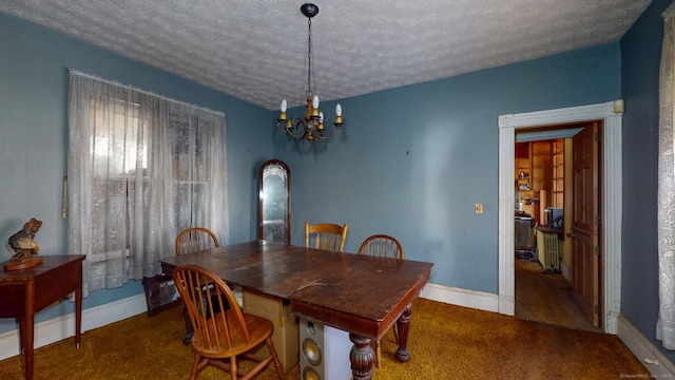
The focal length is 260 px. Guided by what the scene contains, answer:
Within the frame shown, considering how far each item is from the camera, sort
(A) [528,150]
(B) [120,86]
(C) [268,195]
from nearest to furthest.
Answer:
(B) [120,86] → (C) [268,195] → (A) [528,150]

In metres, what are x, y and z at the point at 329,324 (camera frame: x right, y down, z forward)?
(-0.04, 0.62, 1.21)

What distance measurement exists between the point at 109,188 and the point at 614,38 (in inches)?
187

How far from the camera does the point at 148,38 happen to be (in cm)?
229

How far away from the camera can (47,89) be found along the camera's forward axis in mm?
2217

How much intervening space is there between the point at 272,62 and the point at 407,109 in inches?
65.7

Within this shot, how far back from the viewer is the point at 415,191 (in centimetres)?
323

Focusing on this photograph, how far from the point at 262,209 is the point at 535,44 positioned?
3619 mm

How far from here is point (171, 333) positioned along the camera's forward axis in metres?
2.39

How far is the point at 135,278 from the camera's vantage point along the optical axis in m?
2.65

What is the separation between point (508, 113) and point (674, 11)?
1276 mm

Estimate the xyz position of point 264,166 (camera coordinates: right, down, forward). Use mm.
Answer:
(-1080, -350, 3885)

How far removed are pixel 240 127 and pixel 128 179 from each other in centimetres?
162

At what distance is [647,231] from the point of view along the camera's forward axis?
74.0 inches

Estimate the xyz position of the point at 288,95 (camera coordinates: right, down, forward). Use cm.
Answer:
(-67, -129, 361)

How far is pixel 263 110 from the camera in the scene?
4.18 metres

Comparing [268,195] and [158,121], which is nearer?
[158,121]

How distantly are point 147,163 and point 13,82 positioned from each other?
41.0 inches

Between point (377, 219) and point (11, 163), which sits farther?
point (377, 219)

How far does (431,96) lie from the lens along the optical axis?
10.3ft

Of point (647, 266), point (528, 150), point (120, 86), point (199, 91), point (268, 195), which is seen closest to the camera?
point (647, 266)

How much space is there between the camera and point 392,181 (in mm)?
3379

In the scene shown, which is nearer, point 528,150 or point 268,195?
point 268,195
